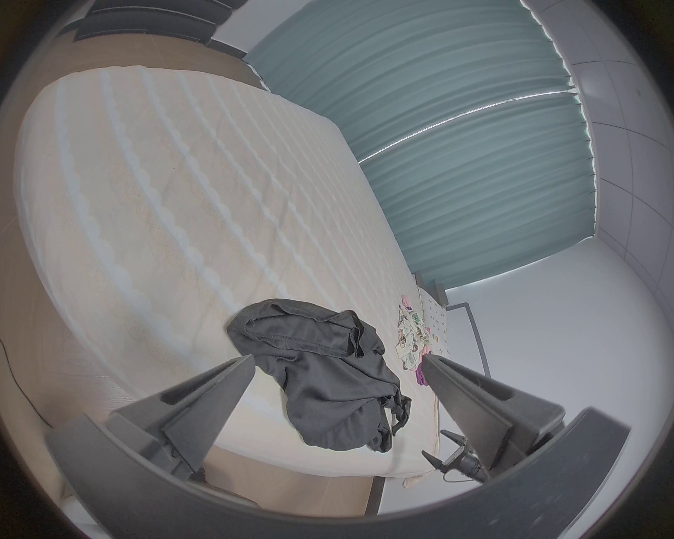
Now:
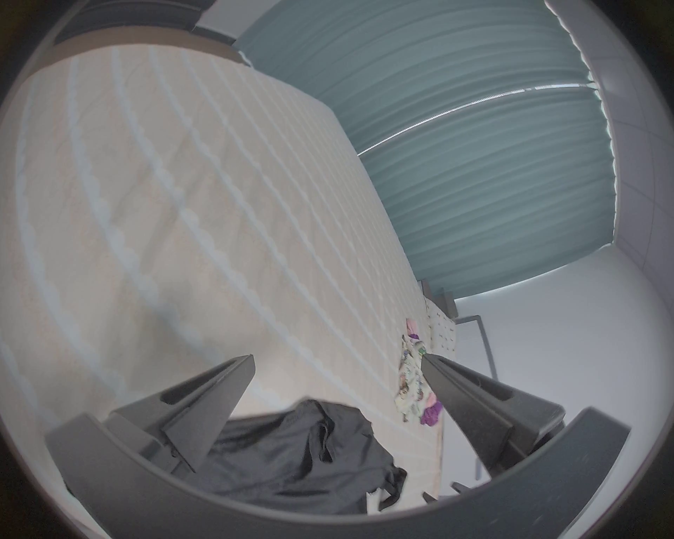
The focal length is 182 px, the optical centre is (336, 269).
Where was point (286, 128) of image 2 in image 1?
[319, 149]
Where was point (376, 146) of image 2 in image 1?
[376, 154]
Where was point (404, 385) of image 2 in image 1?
[402, 338]
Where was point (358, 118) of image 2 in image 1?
[361, 129]
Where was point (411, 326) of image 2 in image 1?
[406, 301]
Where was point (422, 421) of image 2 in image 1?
[419, 379]
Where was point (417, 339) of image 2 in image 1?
[411, 310]
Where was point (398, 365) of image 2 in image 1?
[396, 324]
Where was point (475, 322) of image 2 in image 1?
[464, 309]
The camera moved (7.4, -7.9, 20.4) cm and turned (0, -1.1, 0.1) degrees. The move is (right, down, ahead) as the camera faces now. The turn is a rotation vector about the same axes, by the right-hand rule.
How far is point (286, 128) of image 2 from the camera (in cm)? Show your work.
In image 1: (319, 149)
Lens distortion: too large to triangulate
Depth by eye ≈ 37.8 cm
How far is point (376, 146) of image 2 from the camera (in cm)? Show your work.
In image 1: (376, 154)
Lens distortion: too large to triangulate
Depth by eye ≈ 119.2 cm
